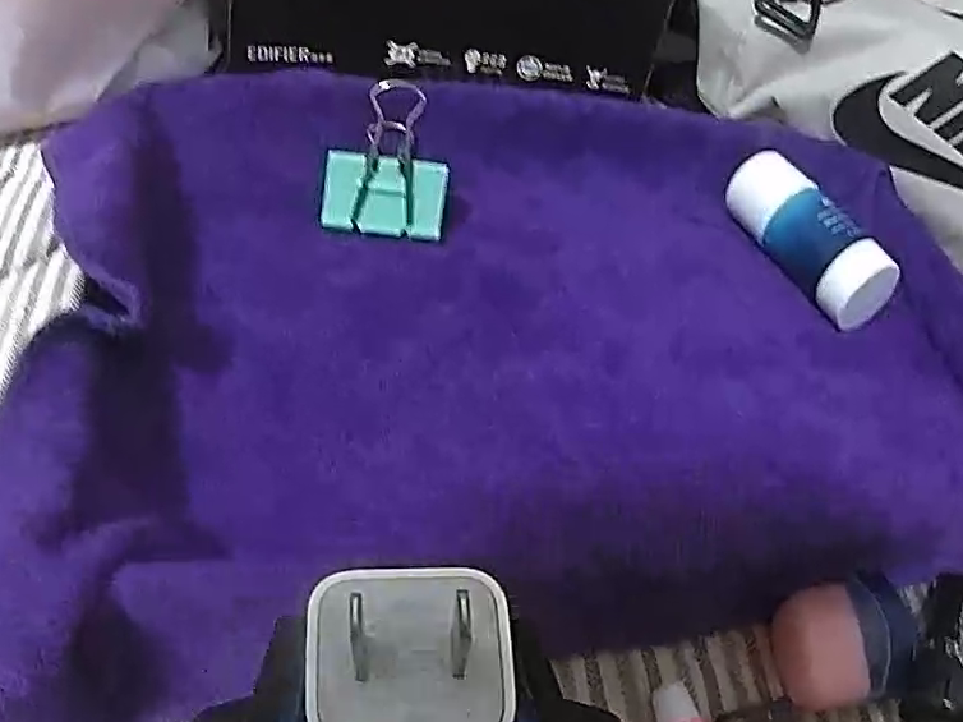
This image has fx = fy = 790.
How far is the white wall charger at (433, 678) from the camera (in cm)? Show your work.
True span ≈ 2.7 cm
Opposite edges: (303, 682), (514, 676)
Apparent span = √((514 − 303)² + (682 − 676)²) = 211 px
Distance from the camera = focal length × true span ÷ apparent span = 790 × 2.7 ÷ 211 = 10.1 cm
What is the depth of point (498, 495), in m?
0.207
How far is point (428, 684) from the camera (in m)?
0.099
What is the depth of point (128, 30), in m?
0.277
